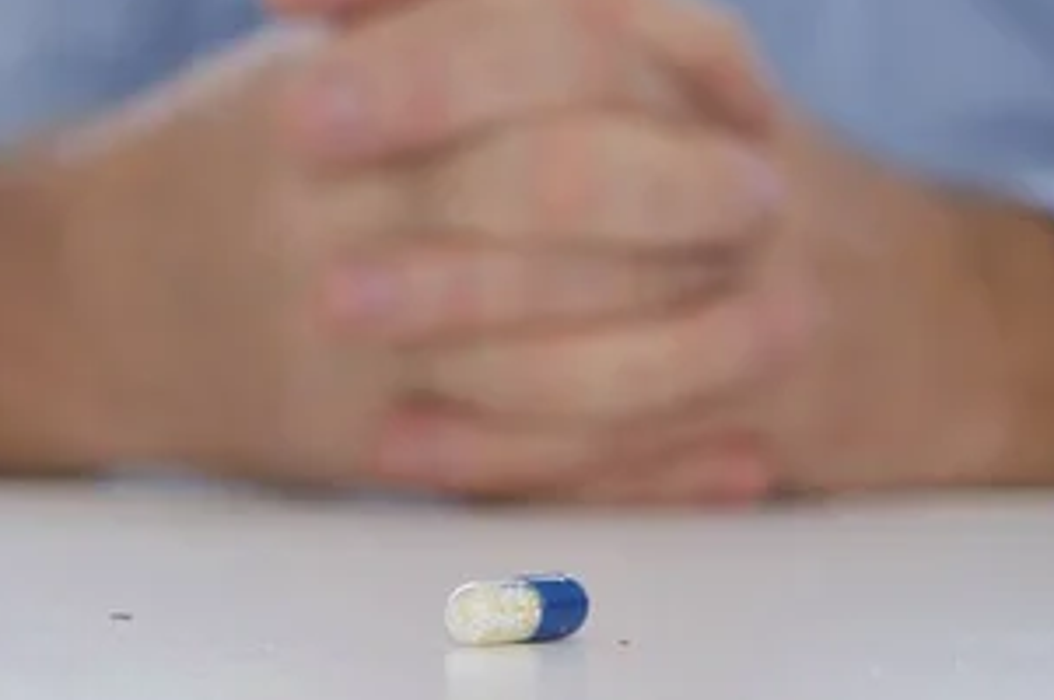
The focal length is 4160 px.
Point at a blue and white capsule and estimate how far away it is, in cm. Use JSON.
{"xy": [516, 610], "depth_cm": 53.1}
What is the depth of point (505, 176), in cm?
76.2
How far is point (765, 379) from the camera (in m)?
0.78
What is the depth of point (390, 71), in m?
0.77
